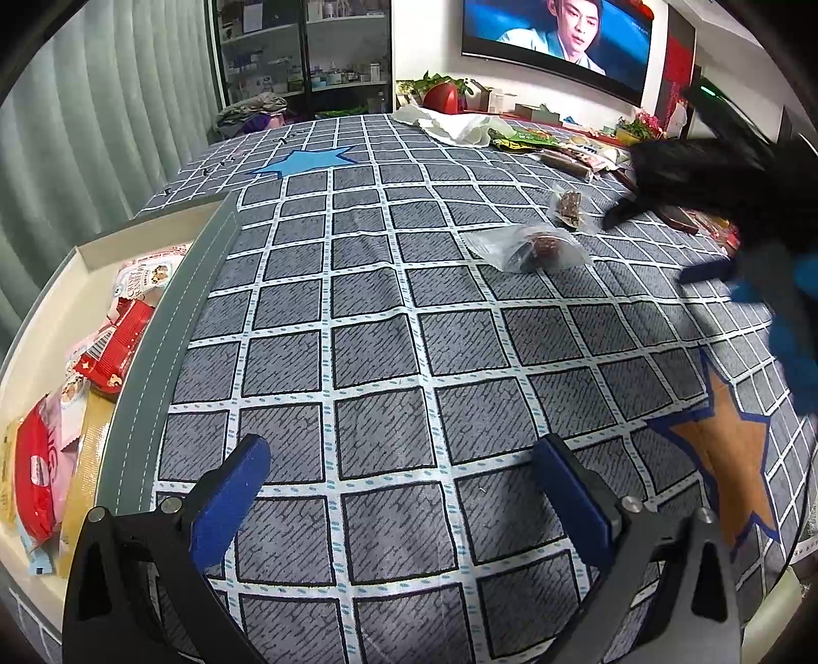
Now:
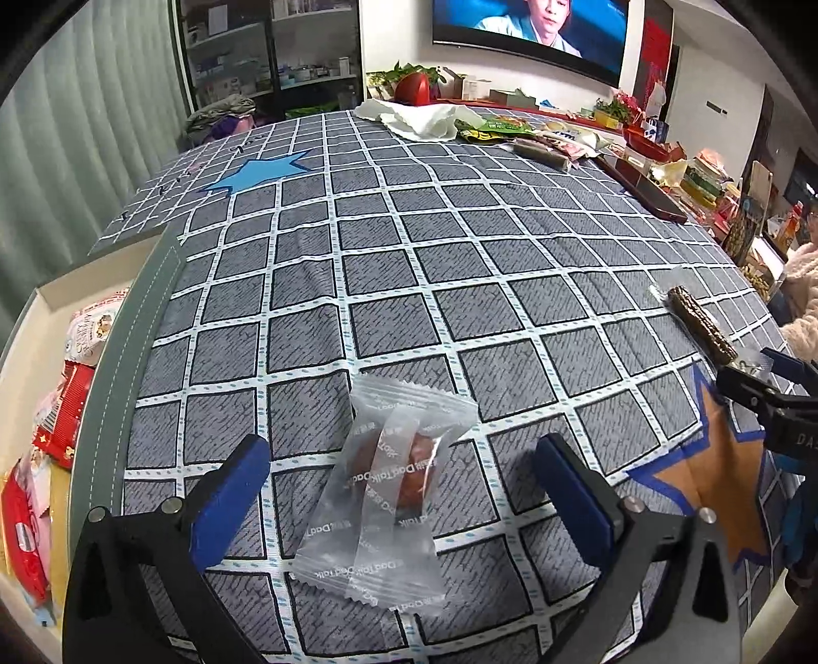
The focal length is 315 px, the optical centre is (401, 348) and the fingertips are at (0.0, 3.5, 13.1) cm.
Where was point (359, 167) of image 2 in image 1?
[404, 163]
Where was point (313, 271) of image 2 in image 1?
[370, 243]
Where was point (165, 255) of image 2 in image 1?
[225, 218]
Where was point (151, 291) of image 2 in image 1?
[211, 249]
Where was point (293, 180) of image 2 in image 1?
[343, 168]
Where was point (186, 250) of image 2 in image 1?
[241, 220]
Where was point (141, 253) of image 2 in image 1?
[199, 216]
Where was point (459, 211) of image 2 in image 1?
[495, 205]
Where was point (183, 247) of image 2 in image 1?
[238, 217]
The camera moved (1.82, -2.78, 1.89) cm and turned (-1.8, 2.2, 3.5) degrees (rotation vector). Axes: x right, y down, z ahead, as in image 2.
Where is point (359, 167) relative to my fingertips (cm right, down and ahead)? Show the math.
Same point in image 1: (404, 163)
Lens distortion: too large to triangulate
Depth ≈ 23.6 cm
Right of the camera ≈ -3.6 cm
Down from the camera ≈ -15.5 cm
Offset = (right, down, depth) - fingertips = (-3.6, -15.5, 23.6) - (0.0, 3.5, 13.1) = (-3.6, -19.0, 10.5) cm
Between the fingers? no
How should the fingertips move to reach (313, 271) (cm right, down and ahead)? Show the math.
Same point in image 1: (370, 243)
Lens distortion: small
With the camera's turn undone = (370, 243) rotated by (1.8, -2.2, -3.5) degrees = (351, 234)
Parallax in x = 351 - 313 = 38 px
Pixels from centre = 351 - 401 = -50 px
Depth = (focal length * move right - pixels from centre * move ahead) / parallax = (315 * 1.82 - (-50) * 1.89) / 38 = (573.3 - (-94.5)) / 38 = 667.8 / 38 = 17.6 cm
Right of the camera ≈ -5.2 cm
Down from the camera ≈ -4.5 cm
Offset = (right, down, depth) - fingertips = (-5.2, -4.5, 17.6) - (0.0, 3.5, 13.1) = (-5.2, -8.0, 4.5) cm
Between the fingers? no
